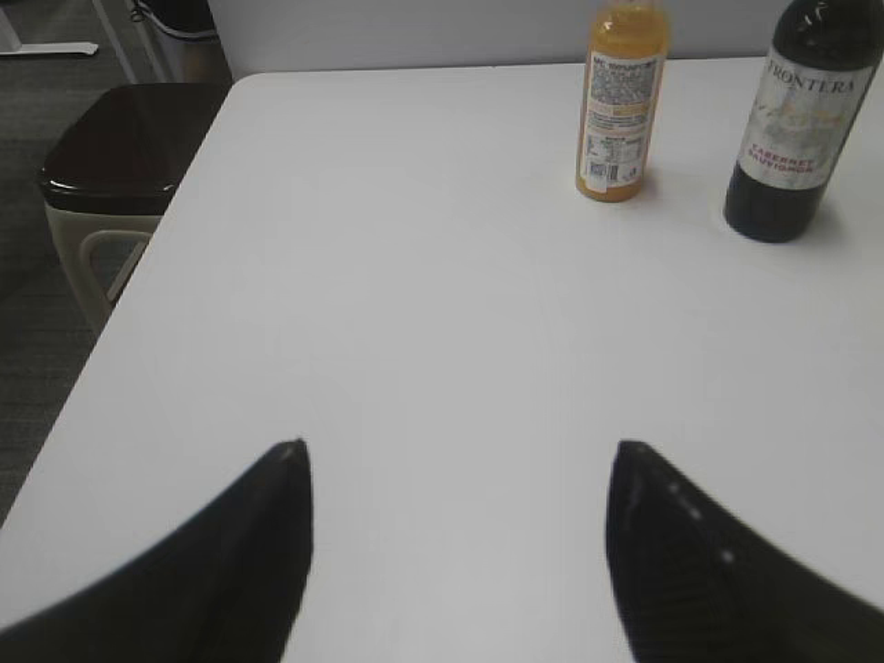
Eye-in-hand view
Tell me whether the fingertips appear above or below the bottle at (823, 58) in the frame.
The fingertips appear below the bottle at (823, 58) in the frame.
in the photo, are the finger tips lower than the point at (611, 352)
Yes.
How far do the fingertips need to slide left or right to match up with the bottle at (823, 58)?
Best guess: 18.8cm to the right.
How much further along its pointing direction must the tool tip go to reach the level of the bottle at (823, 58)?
About 27.0cm, forward only.
